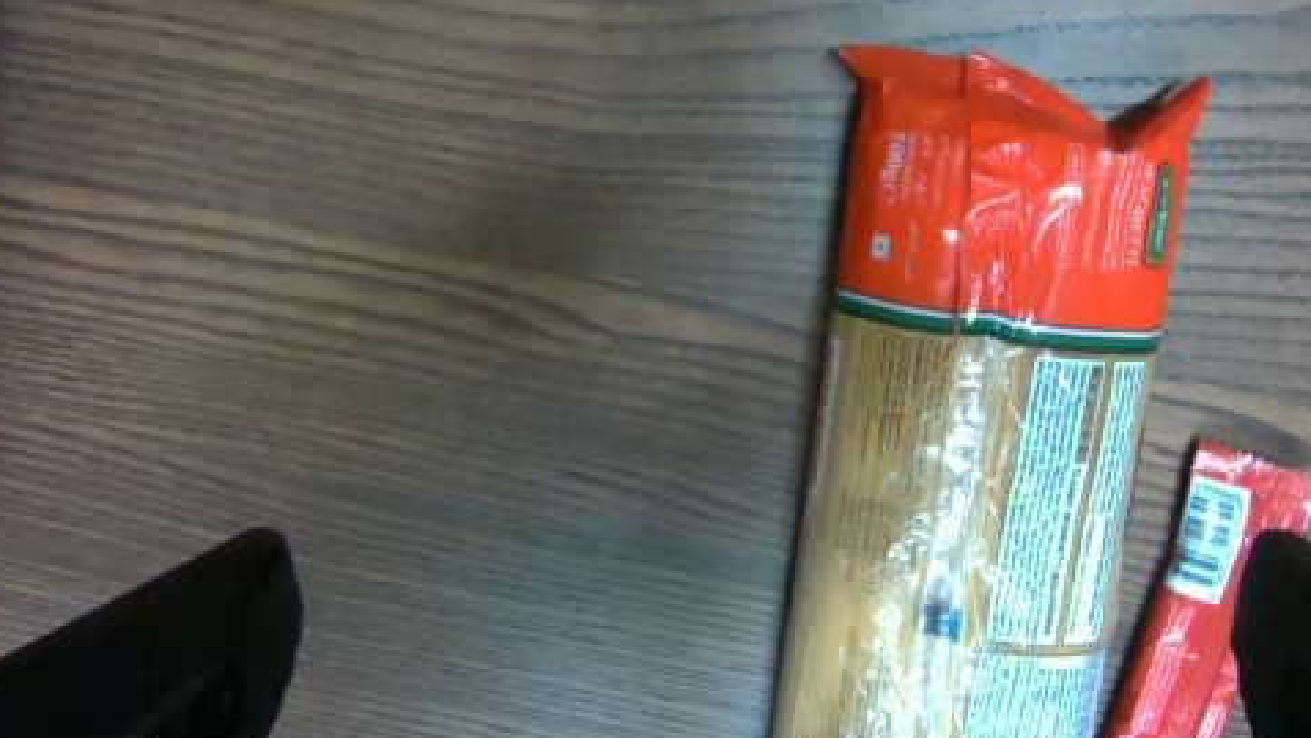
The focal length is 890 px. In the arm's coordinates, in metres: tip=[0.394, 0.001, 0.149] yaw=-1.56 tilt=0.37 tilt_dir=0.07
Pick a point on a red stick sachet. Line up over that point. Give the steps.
Red stick sachet: at (1254, 497)
Going straight down, the gripper lands at: (766, 337)
Error right in the picture: about 0.135 m
Error up in the picture: about -0.041 m
Picture right, in the arm's axes = (cos(yaw), sin(yaw)) = (cos(-1.56), sin(-1.56)) = (0.011, -1.000)
Picture up, in the arm's axes = (-sin(yaw), cos(yaw)) = (1.000, 0.011)
Move = error right * picture right + error up * picture up = 0.135 * (0.011, -1.000) + (-0.041) * (1.000, 0.011) = (-0.040, -0.135) m
New position = tip + move = (0.394, 0.001) + (-0.040, -0.135) = (0.354, -0.134) m
Distance to move = sqrt((-0.040)^2 + (-0.135)^2) = 0.141 m
Lined up before moving (within 0.02 m)? 0.141 >= 0.02, so no
